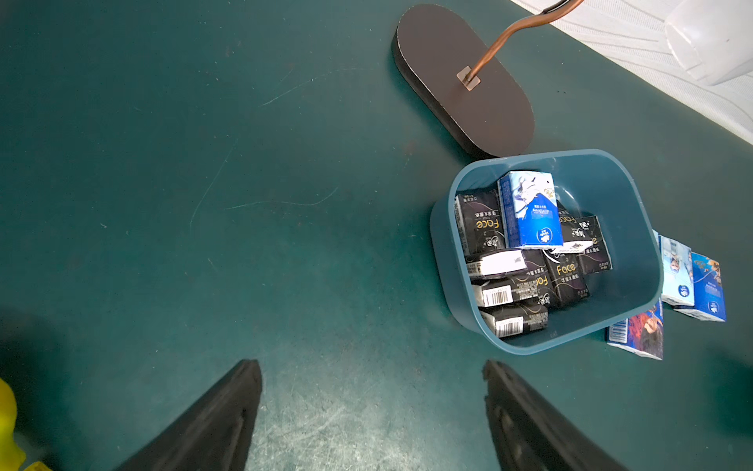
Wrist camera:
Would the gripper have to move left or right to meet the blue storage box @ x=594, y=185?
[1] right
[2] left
1
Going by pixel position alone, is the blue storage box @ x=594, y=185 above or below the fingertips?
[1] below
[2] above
2
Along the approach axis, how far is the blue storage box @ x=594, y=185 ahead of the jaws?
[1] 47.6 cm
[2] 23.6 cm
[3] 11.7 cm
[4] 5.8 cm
2
